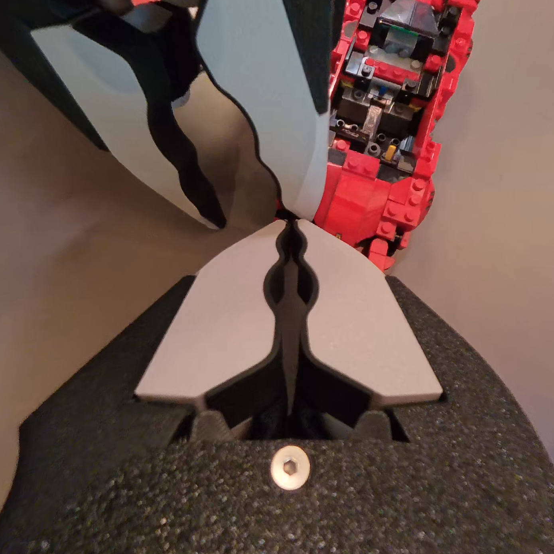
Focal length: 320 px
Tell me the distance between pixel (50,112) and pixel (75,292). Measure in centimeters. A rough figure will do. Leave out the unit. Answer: 10
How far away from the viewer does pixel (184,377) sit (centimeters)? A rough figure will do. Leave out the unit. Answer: 7
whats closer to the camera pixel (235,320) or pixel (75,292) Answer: pixel (235,320)
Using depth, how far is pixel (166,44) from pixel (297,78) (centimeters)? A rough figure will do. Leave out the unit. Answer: 5
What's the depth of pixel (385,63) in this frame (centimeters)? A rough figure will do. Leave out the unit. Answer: 16
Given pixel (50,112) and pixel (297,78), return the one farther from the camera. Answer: pixel (50,112)
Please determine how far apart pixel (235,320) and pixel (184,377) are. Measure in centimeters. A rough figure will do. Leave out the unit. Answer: 2
